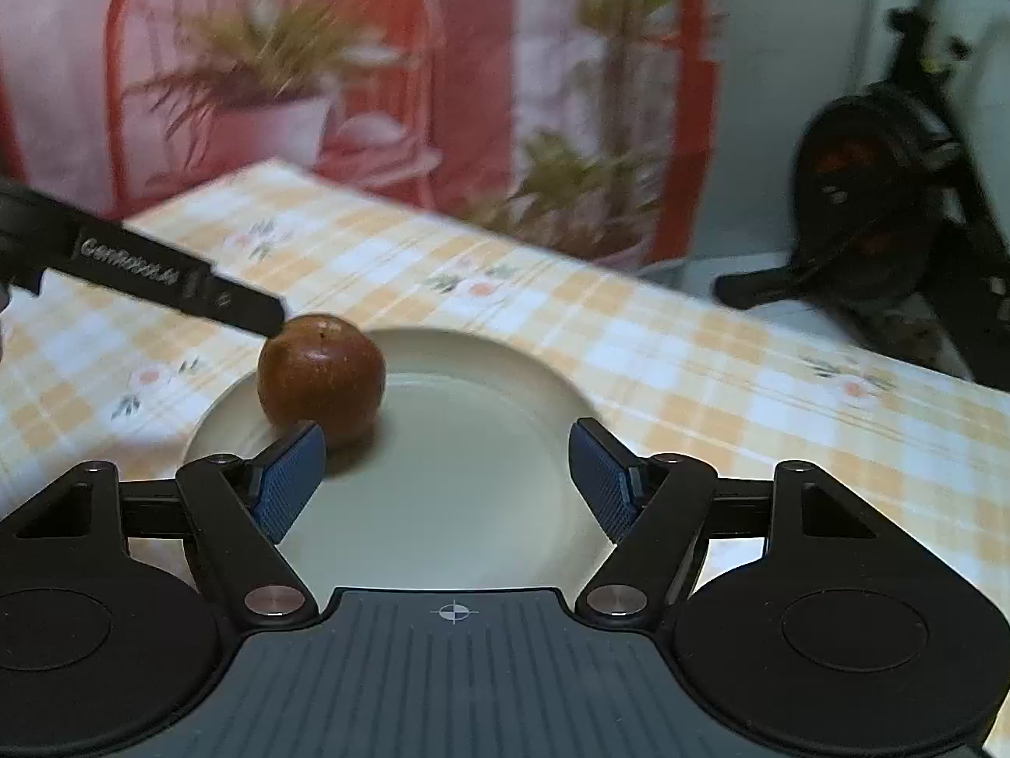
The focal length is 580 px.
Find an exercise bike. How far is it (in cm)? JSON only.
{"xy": [891, 203], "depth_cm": 91.0}
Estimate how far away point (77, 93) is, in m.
0.55
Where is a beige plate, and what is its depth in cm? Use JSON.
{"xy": [463, 496], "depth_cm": 25.5}
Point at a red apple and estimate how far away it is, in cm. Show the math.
Pixel: (324, 373)
Endpoints: (261, 351), (379, 403)
Size in the image = √((379 − 261)² + (403 − 351)²) = 129 px
Physical size ≈ 6.1 cm
Depth = focal length × physical size ÷ size in the image = 580 × 6.1 ÷ 129 = 27.4 cm
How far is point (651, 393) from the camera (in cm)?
31.9
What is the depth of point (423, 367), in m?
0.32
